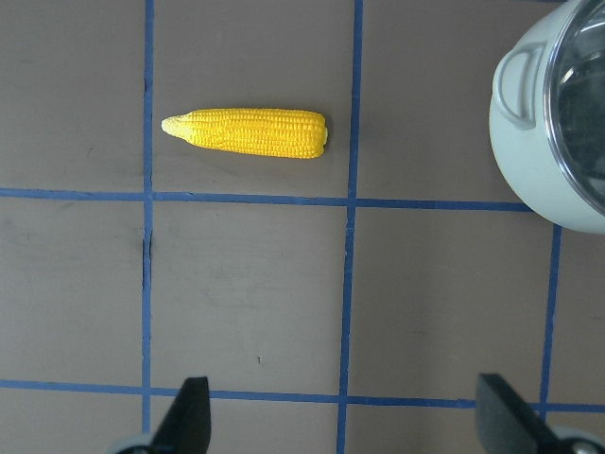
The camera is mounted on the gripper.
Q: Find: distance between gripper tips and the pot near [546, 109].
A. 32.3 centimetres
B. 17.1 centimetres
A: A
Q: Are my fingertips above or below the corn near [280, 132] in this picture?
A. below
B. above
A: A
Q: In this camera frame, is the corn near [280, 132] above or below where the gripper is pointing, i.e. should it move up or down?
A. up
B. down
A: A
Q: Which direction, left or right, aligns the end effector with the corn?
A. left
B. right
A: A
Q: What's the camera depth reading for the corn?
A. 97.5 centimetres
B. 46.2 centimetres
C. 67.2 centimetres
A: B
